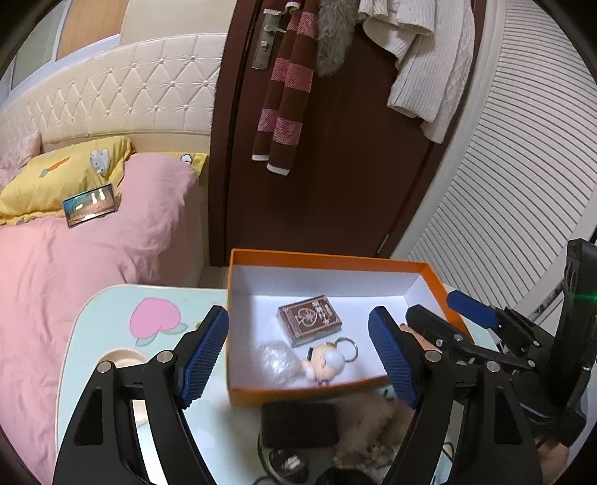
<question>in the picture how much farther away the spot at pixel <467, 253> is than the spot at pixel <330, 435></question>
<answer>468 mm.</answer>
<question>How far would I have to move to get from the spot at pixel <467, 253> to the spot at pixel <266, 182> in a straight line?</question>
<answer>727 mm.</answer>
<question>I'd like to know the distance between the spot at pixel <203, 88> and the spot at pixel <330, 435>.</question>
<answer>799 mm.</answer>
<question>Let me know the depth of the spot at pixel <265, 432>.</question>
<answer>124 mm.</answer>
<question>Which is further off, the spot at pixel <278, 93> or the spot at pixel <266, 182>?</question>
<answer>The spot at pixel <266, 182>.</answer>
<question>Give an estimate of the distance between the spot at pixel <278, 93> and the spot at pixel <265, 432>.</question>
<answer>649 mm.</answer>
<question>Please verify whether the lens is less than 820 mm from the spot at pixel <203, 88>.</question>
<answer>Yes.</answer>
